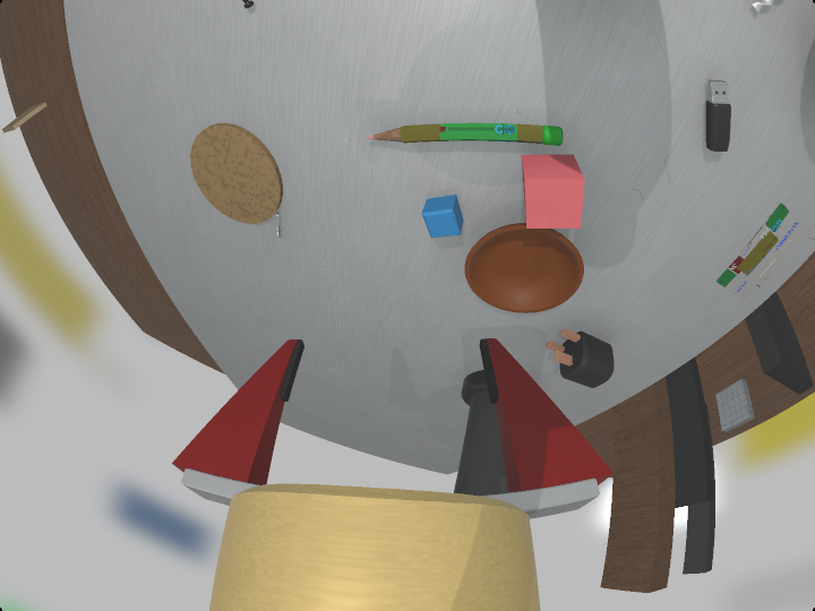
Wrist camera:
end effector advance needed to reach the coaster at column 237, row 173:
129 millimetres
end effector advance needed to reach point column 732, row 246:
46 millimetres
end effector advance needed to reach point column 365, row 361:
171 millimetres
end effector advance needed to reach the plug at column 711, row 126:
41 millimetres
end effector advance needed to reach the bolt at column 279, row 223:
134 millimetres
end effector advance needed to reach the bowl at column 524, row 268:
91 millimetres
